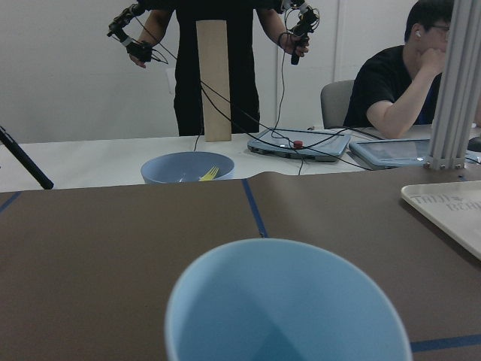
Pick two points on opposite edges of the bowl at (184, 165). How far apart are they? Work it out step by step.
Real span ≈ 19.5 cm
Opposite edges: (140, 169), (233, 164)
Span in the image = √((233 − 140)² + (169 − 164)²) = 93 px
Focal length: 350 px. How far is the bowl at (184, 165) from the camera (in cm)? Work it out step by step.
Depth = focal length × real span ÷ span in the image = 350 × 19.5 ÷ 93 = 73.4 cm
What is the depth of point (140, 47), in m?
1.25
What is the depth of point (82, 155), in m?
1.11
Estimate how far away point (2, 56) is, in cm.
210.4
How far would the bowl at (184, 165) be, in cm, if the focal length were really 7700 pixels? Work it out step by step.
Depth = focal length × real span ÷ span in the image = 7700 × 19.5 ÷ 93 = 1614.5 cm
